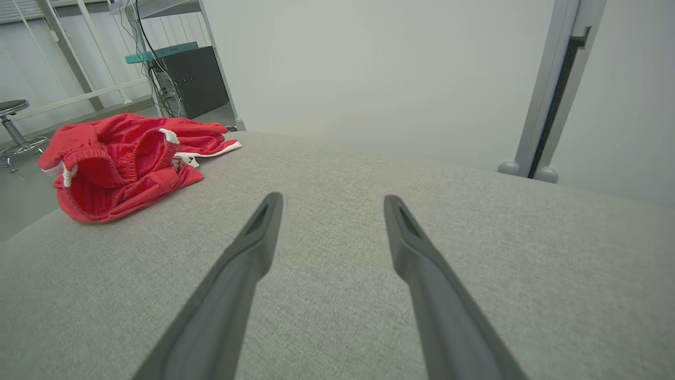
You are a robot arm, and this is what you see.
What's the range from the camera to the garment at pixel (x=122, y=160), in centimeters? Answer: I'd estimate 32.9 centimeters.
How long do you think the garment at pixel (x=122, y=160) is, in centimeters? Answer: Probably 24.3 centimeters.
